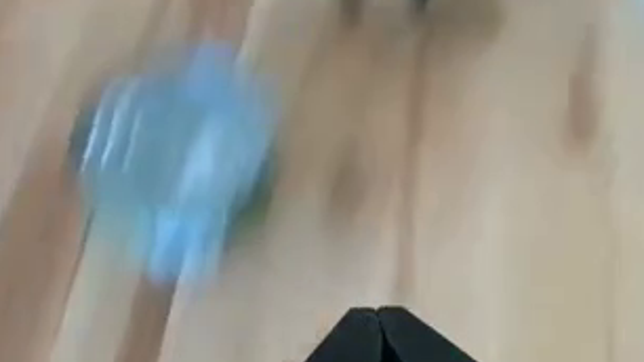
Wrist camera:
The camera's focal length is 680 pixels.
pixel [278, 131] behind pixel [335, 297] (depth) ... 4.8 cm
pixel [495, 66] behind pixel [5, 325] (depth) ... 7.1 cm
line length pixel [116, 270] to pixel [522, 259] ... 17.3 cm
